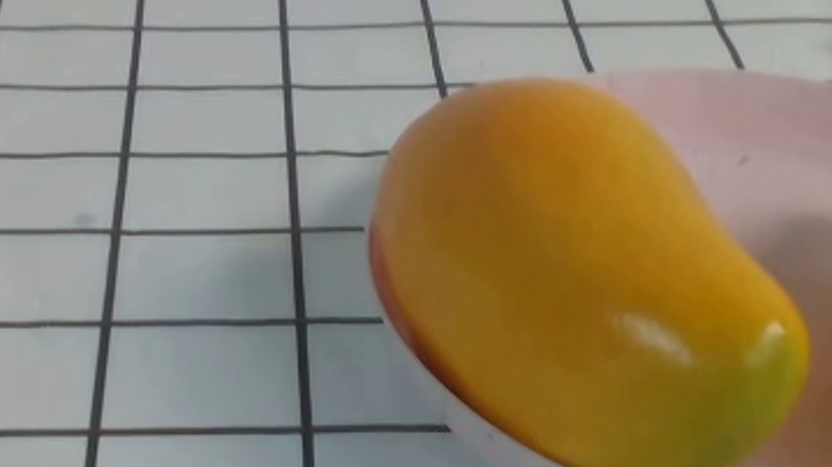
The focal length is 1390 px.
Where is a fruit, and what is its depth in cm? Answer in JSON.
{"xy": [558, 264], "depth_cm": 26.8}
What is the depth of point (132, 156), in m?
0.405
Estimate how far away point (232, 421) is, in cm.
31.9
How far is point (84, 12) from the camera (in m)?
0.473
